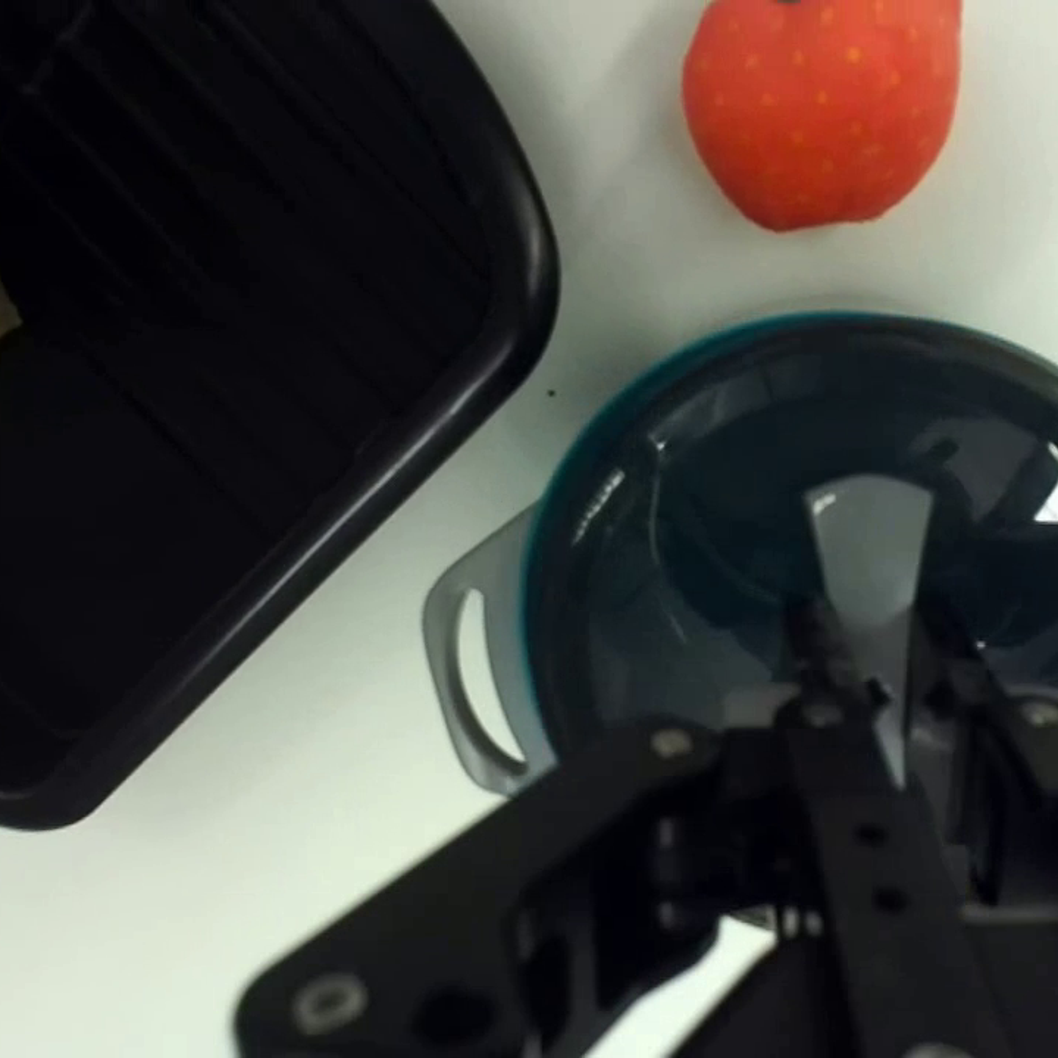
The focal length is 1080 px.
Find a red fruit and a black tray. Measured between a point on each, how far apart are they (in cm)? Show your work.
Red fruit: pixel (822, 109), depth ≈ 19.2 cm
Black tray: pixel (162, 443), depth ≈ 28.1 cm
Offset across the image ≈ 16.7 cm
Depth offset = 28.1 − 19.2 = 8.9 cm
Distance = √(offset across the image² + depth offset²) = √(16.7² + 8.9²) = 18.9 cm
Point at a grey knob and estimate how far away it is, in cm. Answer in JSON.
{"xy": [873, 535], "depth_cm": 17.2}
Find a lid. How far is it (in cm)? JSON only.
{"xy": [733, 443], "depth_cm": 17.9}
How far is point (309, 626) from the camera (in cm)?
29.2
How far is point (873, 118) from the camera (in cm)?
19.3
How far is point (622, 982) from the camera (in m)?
0.114
